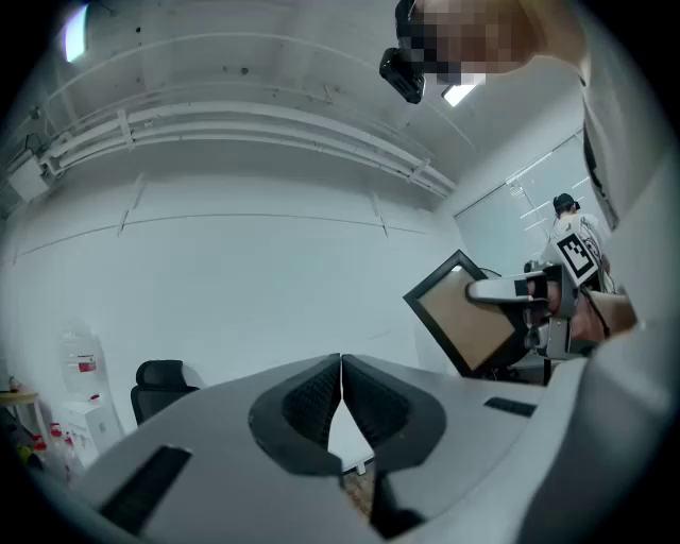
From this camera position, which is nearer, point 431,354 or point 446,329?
point 446,329

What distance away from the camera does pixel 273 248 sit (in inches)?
47.17

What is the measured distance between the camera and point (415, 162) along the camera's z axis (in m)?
1.64

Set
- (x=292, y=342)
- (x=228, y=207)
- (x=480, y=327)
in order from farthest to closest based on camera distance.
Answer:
1. (x=228, y=207)
2. (x=292, y=342)
3. (x=480, y=327)

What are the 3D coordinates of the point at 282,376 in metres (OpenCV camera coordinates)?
(-0.030, 0.055, 0.074)

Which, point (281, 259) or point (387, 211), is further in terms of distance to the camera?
point (387, 211)

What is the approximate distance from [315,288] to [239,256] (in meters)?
0.62

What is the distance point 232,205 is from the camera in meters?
1.17

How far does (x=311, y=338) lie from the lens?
42.39 inches

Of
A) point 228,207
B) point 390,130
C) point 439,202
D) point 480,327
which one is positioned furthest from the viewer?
point 439,202

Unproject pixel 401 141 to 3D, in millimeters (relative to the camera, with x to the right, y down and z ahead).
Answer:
(976, -2075, 2032)

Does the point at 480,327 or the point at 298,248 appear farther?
the point at 298,248

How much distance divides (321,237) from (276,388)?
1.40 m

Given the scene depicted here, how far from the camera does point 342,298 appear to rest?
50.48 inches

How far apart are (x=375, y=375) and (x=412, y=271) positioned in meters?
1.87

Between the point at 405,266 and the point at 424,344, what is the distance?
869 millimetres

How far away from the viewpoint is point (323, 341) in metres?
1.10

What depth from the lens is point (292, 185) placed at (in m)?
1.51

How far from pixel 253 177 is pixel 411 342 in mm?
2248

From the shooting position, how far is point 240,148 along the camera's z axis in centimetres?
142.4

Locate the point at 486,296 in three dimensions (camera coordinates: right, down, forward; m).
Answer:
(0.177, 0.029, 0.153)

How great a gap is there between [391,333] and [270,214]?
4.921 ft

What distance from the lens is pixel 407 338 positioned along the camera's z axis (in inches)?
54.98
